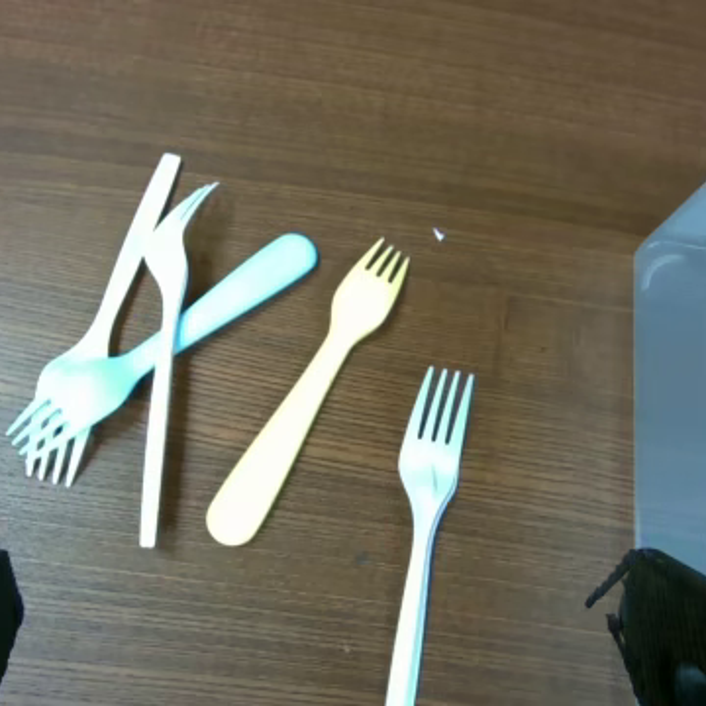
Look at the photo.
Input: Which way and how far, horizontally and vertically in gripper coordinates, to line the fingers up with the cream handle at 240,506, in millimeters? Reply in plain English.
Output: To line the gripper up with the cream handle at 240,506 in its own frame, it should move 34 mm left and 102 mm down.
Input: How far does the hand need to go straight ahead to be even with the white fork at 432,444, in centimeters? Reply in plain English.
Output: Looking down the gripper's axis, the fingertips are behind the white fork at 432,444 by 16.6 cm.
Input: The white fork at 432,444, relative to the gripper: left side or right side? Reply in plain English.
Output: The white fork at 432,444 is positioned to the gripper's right.
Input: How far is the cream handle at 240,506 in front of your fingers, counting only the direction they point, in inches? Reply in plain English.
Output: Measured along the approach axis, the fingertips are short of the cream handle at 240,506 by 5.5 in.
